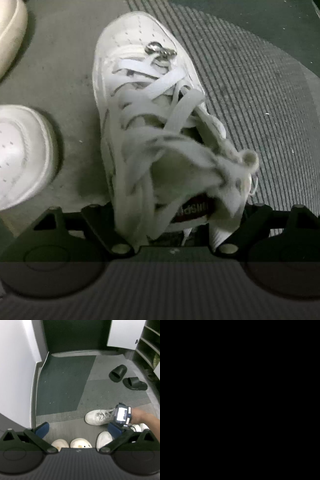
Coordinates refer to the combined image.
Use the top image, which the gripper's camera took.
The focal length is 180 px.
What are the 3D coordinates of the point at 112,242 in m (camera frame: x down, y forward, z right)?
(0.031, 0.064, -0.019)

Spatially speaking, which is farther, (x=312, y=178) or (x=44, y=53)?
(x=312, y=178)

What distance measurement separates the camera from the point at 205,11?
23.9 cm

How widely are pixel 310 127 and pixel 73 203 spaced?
45.9 cm

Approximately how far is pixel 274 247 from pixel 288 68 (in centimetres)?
39.2

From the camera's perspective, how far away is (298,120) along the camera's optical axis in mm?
284

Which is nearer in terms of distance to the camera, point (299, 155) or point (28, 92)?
point (28, 92)

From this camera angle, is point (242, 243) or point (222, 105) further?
point (222, 105)

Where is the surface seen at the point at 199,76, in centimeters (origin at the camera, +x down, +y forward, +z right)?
(-11.9, 23.9, 5.4)

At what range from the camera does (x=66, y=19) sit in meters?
0.19

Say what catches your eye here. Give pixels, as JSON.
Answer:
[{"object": "white laced sneaker", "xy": [147, 103]}]

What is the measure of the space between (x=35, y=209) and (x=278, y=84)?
0.45 meters

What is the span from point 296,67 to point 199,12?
0.810ft

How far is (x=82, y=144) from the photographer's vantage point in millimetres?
210

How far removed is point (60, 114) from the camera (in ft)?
0.67

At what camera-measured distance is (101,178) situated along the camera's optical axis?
21.5 centimetres

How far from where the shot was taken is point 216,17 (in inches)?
9.60

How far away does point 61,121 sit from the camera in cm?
20.4
